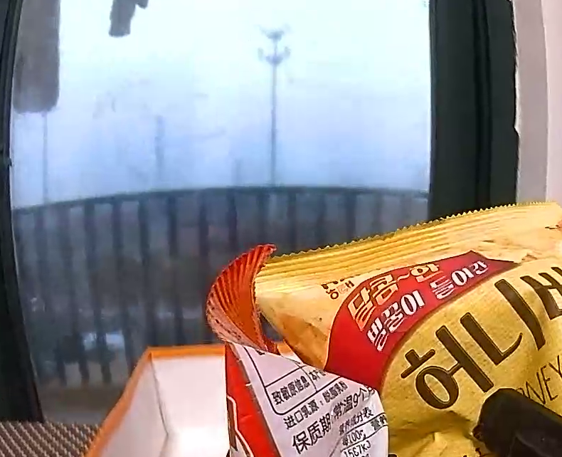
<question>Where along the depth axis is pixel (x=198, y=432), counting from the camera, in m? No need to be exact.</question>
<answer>0.44 m</answer>
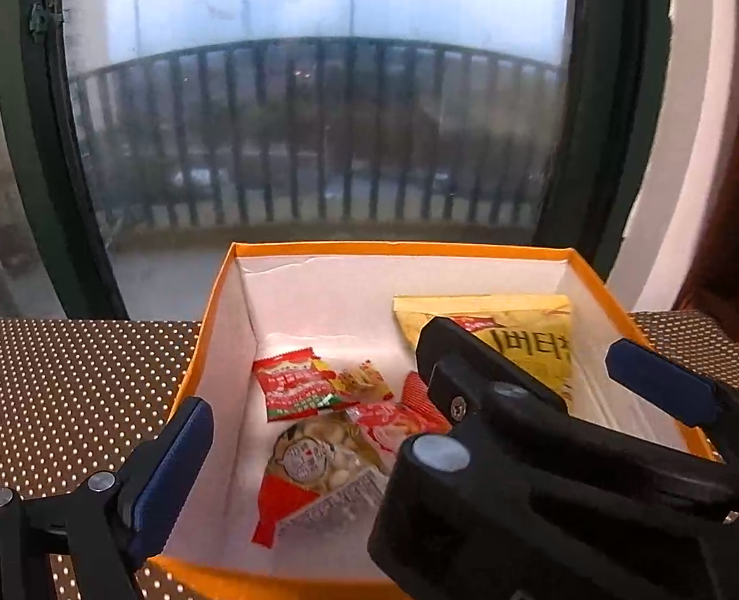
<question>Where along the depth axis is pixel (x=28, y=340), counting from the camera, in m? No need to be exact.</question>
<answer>0.32 m</answer>
